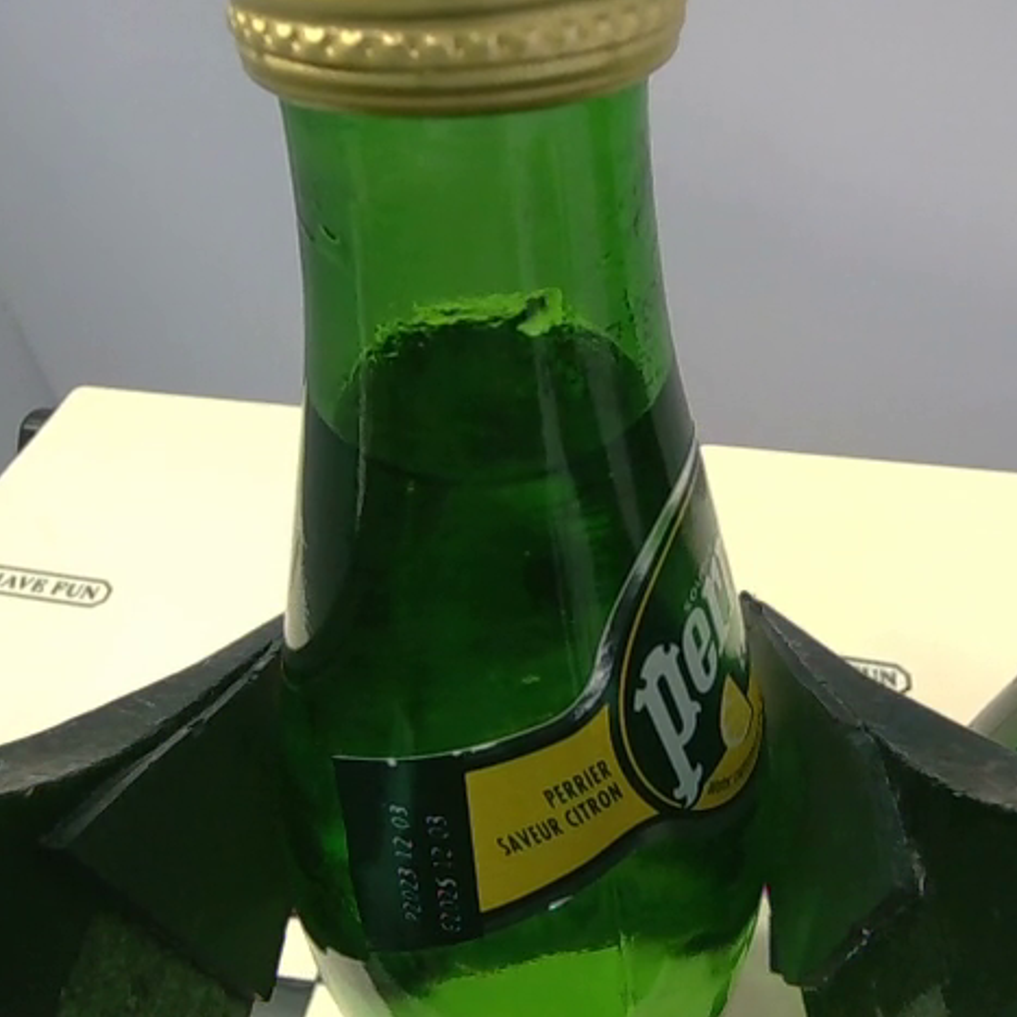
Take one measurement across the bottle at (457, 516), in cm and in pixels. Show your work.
Physical size ≈ 4.0 cm
Opposite edges: (297, 528), (708, 498)
Size in pixels = √((708 − 297)² + (528 − 498)²) = 412 px
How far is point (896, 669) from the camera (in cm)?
23.5
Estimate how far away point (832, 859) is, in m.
0.092
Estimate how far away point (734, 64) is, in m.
0.390
